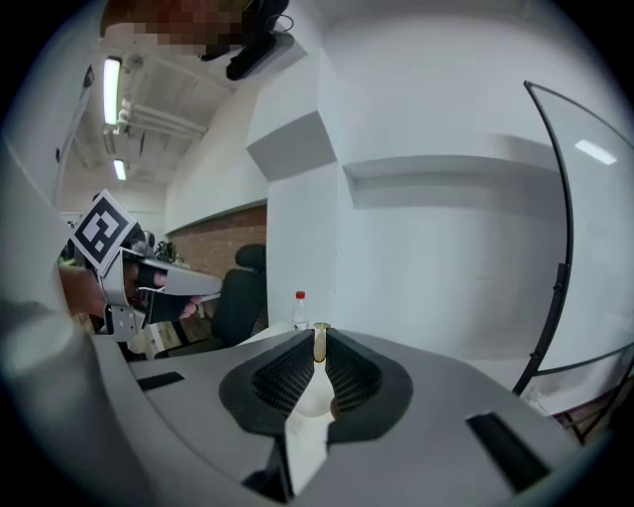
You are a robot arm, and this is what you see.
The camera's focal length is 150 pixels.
1. Under 30 centimeters from the camera, the bottle at (299,310)?
no
2. Between the spot at (363,302) and the spot at (426,300), which is nearer the lens?
spot at (426,300)
3. How much deeper does the spot at (393,249) sit in the image than the spot at (436,145), in cm? Number only.
24.0
4. which one is more distant the spot at (352,323) or the spot at (249,299)
spot at (249,299)
5. what depth is the spot at (374,228) at
I need it in cm. Number only.
61.8
